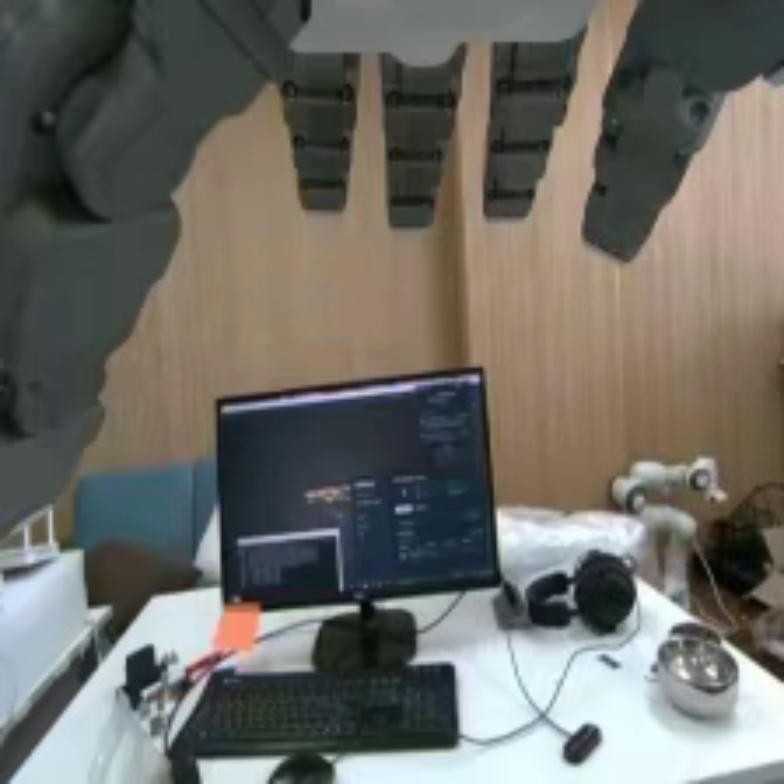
**How long is the monitor, as best you can tell?
1. 0.817 m 2. 0.538 m**
2

**closer one? the monitor / the keyboard
1. the keyboard 2. the monitor**
1

